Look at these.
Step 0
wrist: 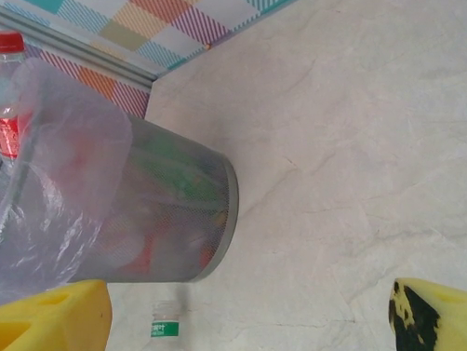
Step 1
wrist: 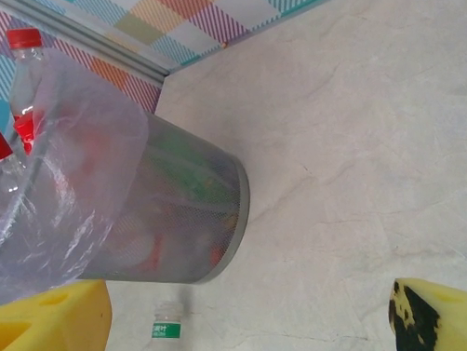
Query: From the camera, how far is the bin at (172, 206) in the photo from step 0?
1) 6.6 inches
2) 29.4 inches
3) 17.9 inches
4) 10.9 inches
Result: 3)
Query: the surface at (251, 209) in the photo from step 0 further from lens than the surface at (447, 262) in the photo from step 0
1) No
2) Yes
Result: 2)
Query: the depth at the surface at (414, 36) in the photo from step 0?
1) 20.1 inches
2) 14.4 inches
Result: 2)
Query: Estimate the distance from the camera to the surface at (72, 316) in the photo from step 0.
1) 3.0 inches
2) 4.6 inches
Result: 1)
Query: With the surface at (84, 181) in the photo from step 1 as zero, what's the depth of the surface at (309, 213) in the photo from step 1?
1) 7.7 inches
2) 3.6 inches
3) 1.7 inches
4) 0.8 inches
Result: 2)
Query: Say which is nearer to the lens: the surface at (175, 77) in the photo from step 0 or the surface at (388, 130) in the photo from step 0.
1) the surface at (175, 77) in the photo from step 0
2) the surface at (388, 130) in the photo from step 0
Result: 2)
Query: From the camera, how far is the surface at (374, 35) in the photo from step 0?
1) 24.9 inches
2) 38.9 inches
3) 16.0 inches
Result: 3)
